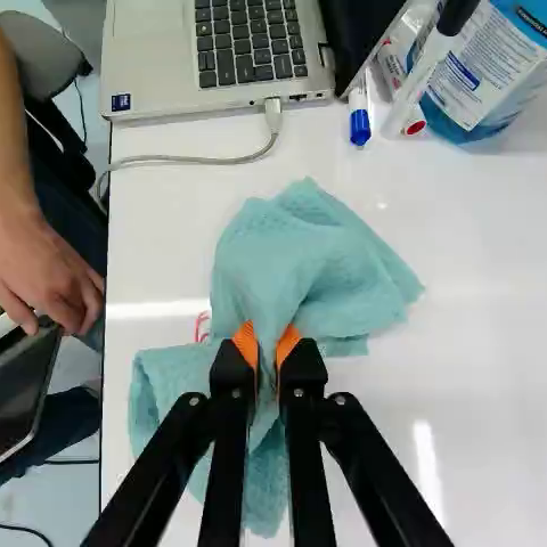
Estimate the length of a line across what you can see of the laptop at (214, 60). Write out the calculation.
Actual span ~ 24.9 cm
Edges: (103, 60), (370, 60)
Span in the image = 370 - 103 = 267 px
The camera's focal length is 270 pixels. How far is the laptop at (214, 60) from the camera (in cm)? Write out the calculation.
Depth = focal length * actual span / span in the image = 270 * 24.9 / 267 = 25.2 cm
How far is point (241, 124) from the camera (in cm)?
25.7
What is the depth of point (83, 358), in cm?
94.0
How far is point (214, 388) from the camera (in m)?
0.116
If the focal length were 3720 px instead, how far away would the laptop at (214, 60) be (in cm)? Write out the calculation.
Depth = focal length * actual span / span in the image = 3720 * 24.9 / 267 = 346.9 cm
